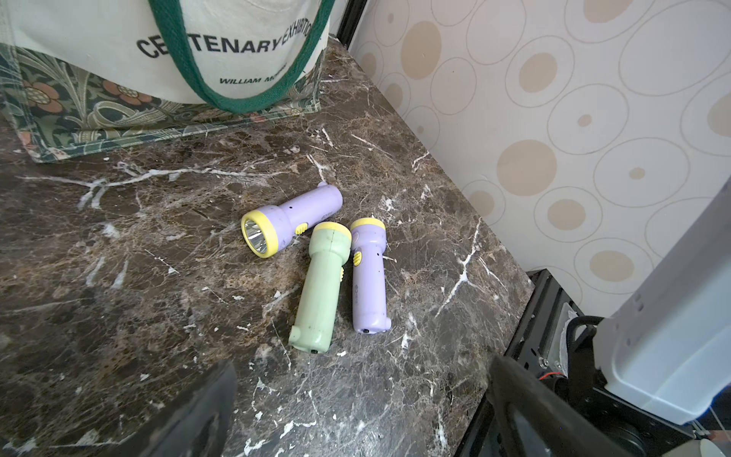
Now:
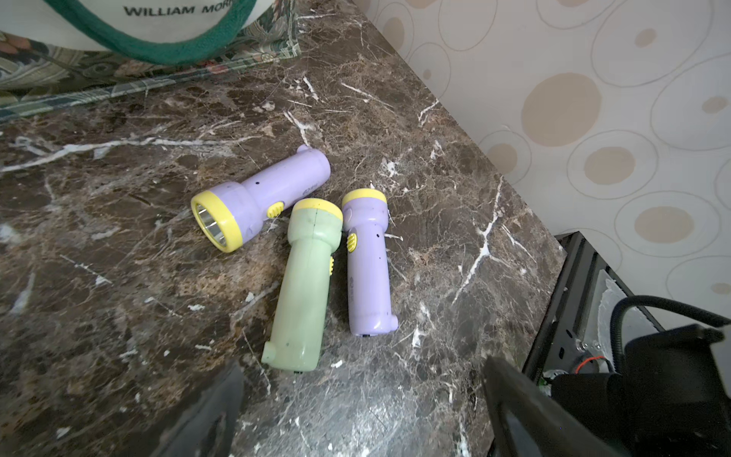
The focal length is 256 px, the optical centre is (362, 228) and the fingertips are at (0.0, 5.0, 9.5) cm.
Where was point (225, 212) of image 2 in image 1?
[269, 226]
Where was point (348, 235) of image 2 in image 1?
[355, 252]
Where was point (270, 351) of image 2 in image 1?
[296, 332]
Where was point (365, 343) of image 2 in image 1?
[364, 340]
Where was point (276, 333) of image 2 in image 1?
[300, 319]
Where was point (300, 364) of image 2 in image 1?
[318, 345]
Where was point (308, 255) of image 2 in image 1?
[326, 264]
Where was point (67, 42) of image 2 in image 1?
[176, 98]
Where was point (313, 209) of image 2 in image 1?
[331, 230]
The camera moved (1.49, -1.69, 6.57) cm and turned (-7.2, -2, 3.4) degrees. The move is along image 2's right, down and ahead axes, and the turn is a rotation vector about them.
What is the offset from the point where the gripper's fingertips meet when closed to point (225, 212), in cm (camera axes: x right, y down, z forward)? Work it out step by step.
Match in image 1: (269, 226)
Lens distortion: small
With the camera's turn undone = (269, 226) rotated by (7.2, 2, -3.4) degrees = (277, 199)
Parallax in x = 277 - 225 = 52 px
Pixels from centre = 277 - 362 = -85 px
Depth = (focal length * move right - pixels from centre * move ahead) / parallax = (256 * 1.49 - (-85) * 6.57) / 52 = (381.44 - (-558.45)) / 52 = 939.89 / 52 = 18.1 cm
Right of the camera = (x - centre x) * depth / focal length = (225 - 362) * 18.1 / 256 = -9.7 cm
Down from the camera = (y - centre y) * depth / focal length = (212 - 228) * 18.1 / 256 = -1.1 cm
Offset = (right, down, depth) - fingertips = (-9.7, -1.1, 18.1) - (0.0, 5.0, 9.5) = (-9.7, -6.1, 8.6) cm
If I closed now, would that point be between the fingertips? no
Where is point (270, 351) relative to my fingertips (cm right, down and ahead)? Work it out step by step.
Match in image 1: (296, 332)
Lens distortion: small
With the camera's turn undone = (296, 332) rotated by (7.2, 2, -3.4) degrees = (313, 299)
Parallax in y = 299 - 351 = -52 px
Pixels from centre = 299 - 228 = 71 px
Depth = (focal length * move down - pixels from centre * move ahead) / parallax = (256 * (-1.69) - 71 * 6.57) / (-52) = (-432.64 - 466.47) / (-52) = -899.11 / (-52) = 17.3 cm
Right of the camera ≈ -6.2 cm
Down from the camera ≈ 7.8 cm
Offset = (right, down, depth) - fingertips = (-6.2, 7.8, 17.3) - (0.0, 5.0, 9.5) = (-6.2, 2.8, 7.8) cm
If I closed now, would that point be between the fingertips? no
